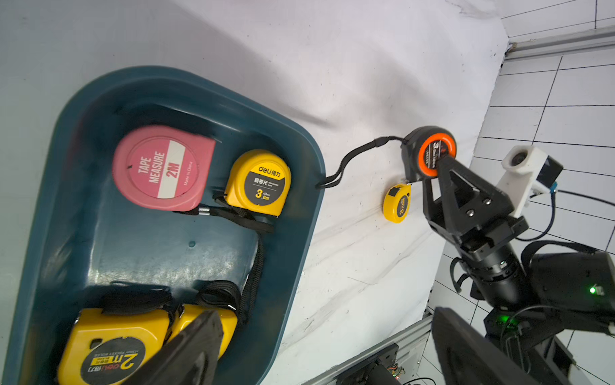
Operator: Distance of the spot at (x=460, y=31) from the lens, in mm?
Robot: 388 millimeters
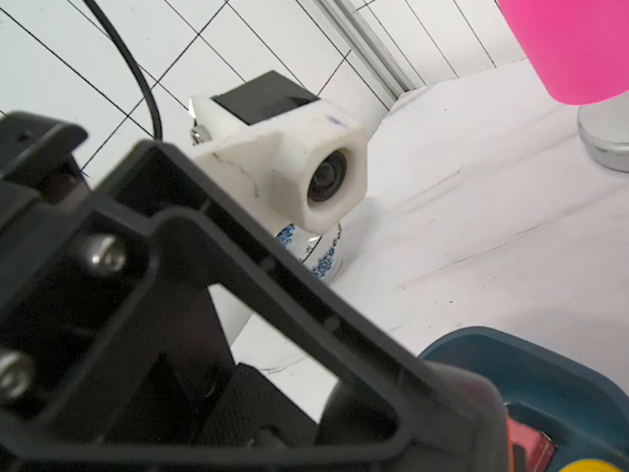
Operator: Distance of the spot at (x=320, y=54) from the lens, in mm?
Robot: 791 millimeters
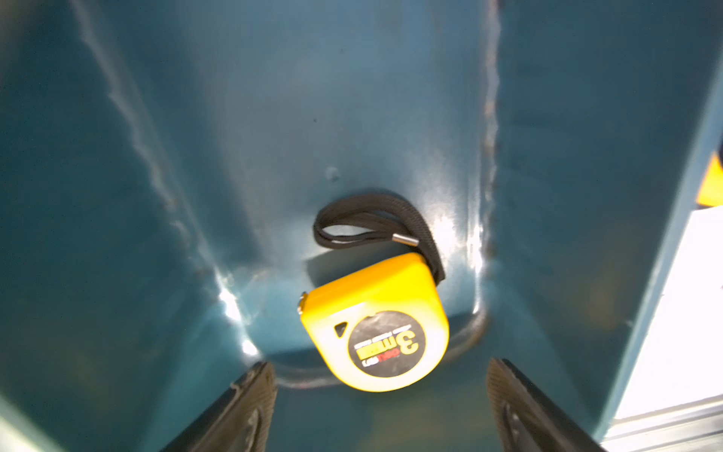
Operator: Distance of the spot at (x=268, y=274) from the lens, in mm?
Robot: 121 millimeters
